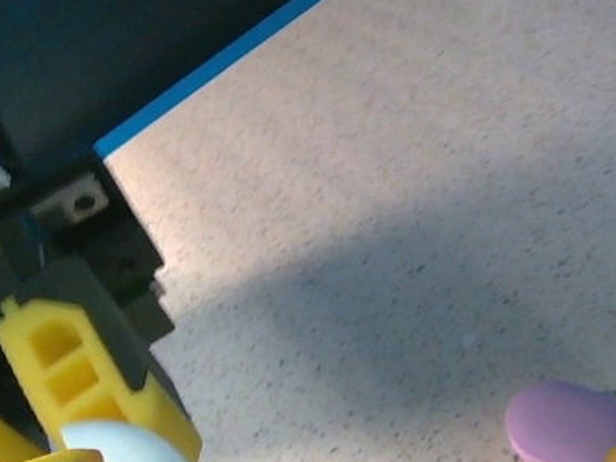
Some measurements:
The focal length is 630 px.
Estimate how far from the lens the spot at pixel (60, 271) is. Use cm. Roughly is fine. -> 16 cm
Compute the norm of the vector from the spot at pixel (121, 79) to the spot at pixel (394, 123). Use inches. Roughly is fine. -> 14 in
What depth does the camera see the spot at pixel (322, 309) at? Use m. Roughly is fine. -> 0.41 m
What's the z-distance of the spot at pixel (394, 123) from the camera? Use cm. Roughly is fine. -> 51 cm
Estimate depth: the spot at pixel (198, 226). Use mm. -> 527 mm
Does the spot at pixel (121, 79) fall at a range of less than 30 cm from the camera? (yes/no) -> no
